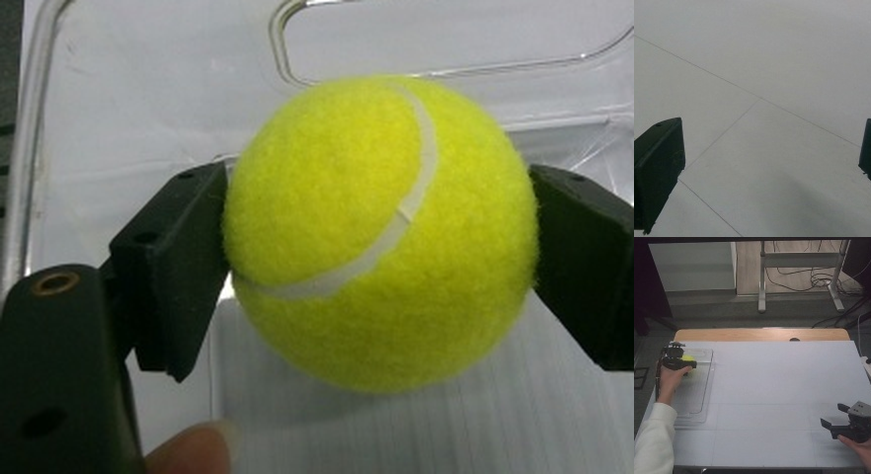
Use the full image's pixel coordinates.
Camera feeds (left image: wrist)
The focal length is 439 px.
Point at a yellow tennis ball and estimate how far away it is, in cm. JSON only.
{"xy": [378, 233], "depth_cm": 7.8}
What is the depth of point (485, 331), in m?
0.087
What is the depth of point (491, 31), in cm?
15.5
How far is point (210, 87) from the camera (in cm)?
16.0
